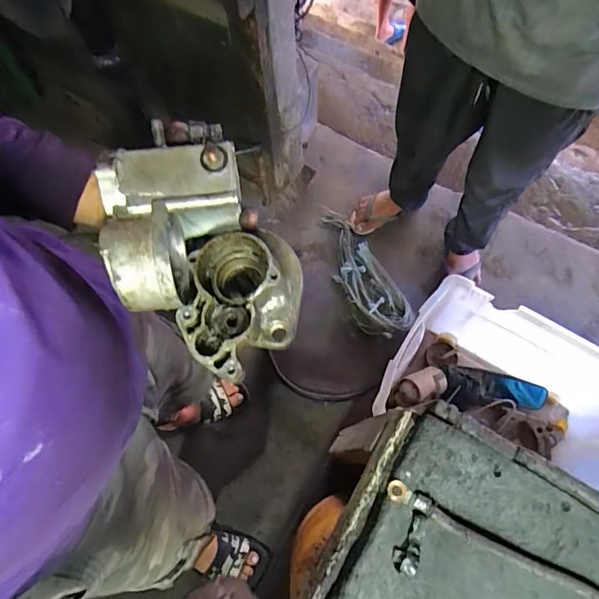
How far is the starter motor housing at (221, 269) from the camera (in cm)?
37.8
